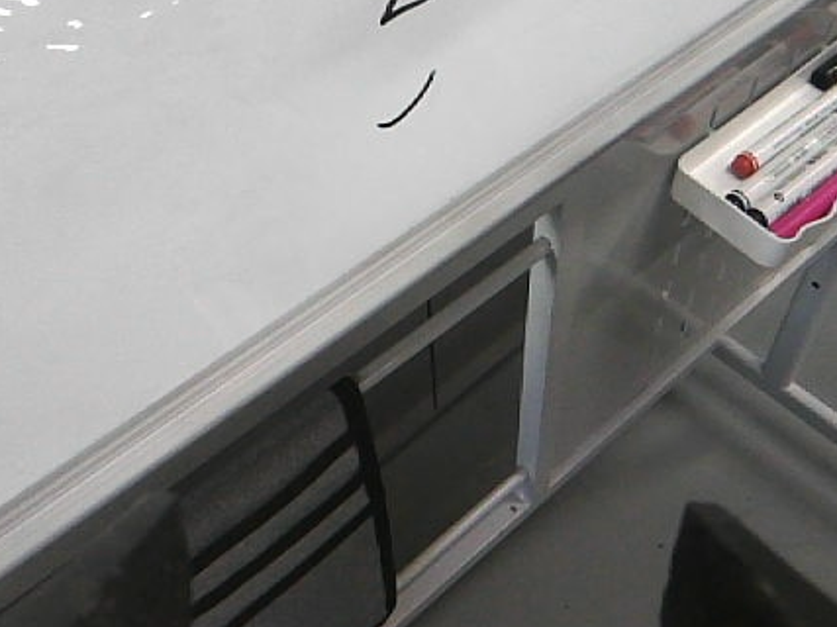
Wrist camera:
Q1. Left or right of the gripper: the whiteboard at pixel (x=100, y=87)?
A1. Left.

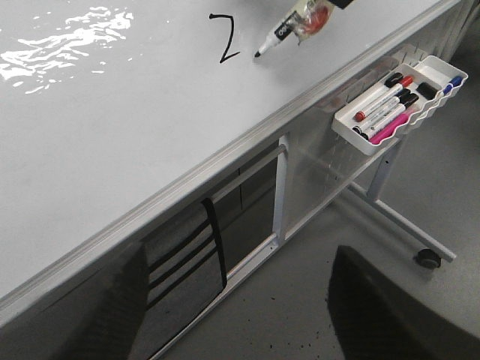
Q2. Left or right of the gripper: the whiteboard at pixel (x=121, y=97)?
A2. Left.

